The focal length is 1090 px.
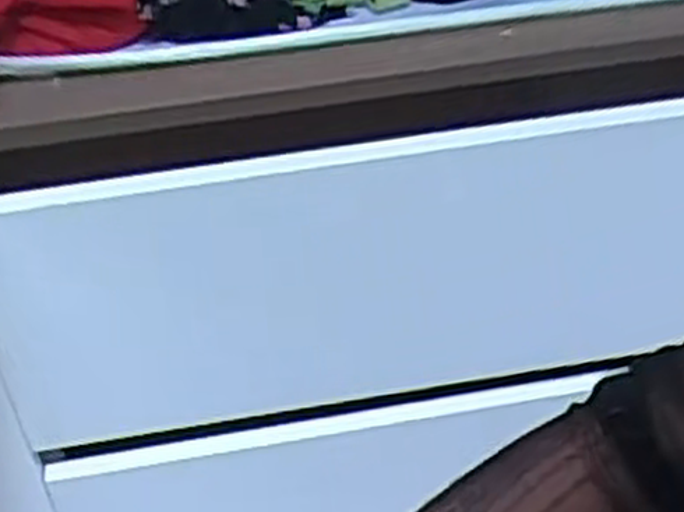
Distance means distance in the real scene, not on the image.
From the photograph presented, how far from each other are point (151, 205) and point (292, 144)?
0.104m

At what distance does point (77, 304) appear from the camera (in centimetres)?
80.7

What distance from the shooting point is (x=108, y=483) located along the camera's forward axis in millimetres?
908

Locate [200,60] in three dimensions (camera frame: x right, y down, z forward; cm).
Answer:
(-9.5, -13.1, 74.4)

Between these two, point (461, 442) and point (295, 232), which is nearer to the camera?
point (295, 232)

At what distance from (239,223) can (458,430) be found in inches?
11.79

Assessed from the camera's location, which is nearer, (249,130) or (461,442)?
(249,130)

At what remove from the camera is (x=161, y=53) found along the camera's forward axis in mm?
750

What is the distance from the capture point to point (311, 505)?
964 millimetres

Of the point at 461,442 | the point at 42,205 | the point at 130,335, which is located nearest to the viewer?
the point at 42,205

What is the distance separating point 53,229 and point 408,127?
0.829 ft

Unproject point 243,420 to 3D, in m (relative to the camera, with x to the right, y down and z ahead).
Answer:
(-0.081, 0.136, 0.898)

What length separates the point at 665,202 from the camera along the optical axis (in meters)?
0.827

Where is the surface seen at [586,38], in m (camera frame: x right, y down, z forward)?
(0.167, -0.148, 0.750)

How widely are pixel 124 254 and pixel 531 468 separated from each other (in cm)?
48.3

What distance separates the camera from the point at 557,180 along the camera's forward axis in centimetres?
78.7

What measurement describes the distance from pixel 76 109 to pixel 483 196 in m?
0.289

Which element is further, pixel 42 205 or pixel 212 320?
pixel 212 320

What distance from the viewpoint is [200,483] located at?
3.044 feet

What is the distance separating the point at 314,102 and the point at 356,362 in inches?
9.35

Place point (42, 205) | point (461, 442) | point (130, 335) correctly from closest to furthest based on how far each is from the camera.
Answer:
point (42, 205) < point (130, 335) < point (461, 442)

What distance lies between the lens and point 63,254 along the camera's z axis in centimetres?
77.1

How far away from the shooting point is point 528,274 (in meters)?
0.852
